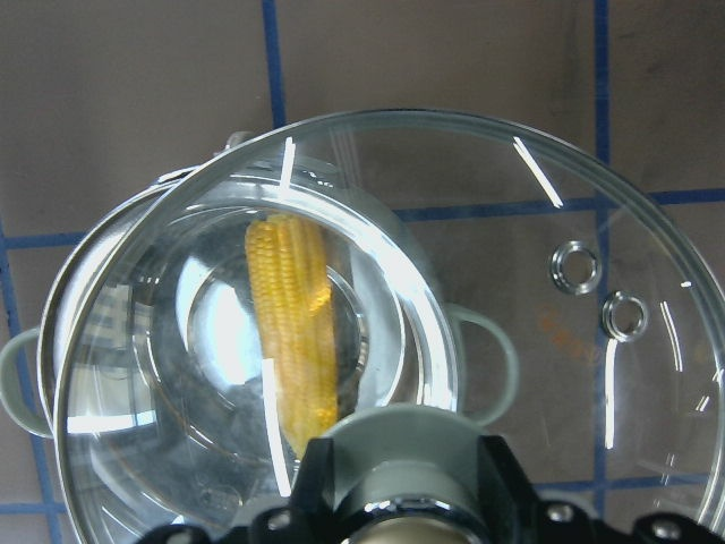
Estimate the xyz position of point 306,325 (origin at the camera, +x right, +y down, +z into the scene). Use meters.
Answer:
(-0.035, 0.031, 0.288)

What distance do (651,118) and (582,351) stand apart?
0.187 m

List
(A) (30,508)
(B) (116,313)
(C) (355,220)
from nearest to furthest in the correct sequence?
1. (B) (116,313)
2. (C) (355,220)
3. (A) (30,508)

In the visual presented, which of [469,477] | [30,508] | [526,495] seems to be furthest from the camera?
[30,508]

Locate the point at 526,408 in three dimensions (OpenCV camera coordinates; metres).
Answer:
(0.130, 0.116, 0.433)

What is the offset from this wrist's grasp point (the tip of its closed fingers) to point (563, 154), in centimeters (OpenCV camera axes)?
(5.3, -9.7, 1.2)

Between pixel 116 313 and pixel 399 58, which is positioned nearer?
pixel 116 313

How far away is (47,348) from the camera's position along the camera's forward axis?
29.9cm

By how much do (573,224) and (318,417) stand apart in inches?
8.95

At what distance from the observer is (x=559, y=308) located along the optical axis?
1.368 ft

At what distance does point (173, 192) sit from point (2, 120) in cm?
33.7

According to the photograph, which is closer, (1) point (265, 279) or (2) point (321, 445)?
(2) point (321, 445)

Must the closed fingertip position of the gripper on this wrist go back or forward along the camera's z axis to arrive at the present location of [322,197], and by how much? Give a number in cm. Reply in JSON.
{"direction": "forward", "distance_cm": 9.4}

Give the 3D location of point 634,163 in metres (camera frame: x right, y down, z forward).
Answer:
(0.201, -0.079, 0.396)

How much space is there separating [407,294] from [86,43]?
12.57 inches

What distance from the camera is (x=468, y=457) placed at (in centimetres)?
14.5

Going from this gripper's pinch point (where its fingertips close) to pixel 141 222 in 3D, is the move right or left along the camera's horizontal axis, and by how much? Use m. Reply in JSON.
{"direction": "left", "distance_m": 0.085}

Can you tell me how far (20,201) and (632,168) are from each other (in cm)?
47.9

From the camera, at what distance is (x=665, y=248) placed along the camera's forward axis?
176 mm

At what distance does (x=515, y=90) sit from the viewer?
15.34 inches

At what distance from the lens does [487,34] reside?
1.259 feet

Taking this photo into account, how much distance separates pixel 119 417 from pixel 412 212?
0.844 feet

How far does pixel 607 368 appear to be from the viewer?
42.5 centimetres

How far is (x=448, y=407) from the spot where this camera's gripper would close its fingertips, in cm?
13.1

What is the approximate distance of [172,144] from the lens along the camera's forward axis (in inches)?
15.92

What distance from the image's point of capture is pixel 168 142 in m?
0.404

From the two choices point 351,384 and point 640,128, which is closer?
point 351,384
